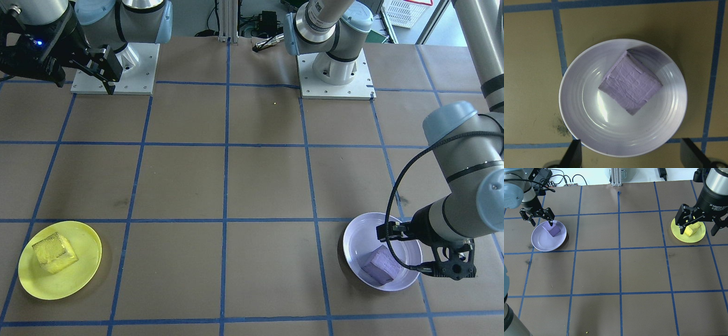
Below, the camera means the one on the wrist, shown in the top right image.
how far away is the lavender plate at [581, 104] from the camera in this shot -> About 27.5 cm from the camera.
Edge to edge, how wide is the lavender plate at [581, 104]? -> I'd say 19.7 cm.
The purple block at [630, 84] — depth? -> Around 21.4 cm.
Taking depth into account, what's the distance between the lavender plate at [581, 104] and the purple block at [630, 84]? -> I'd say 10.5 cm.
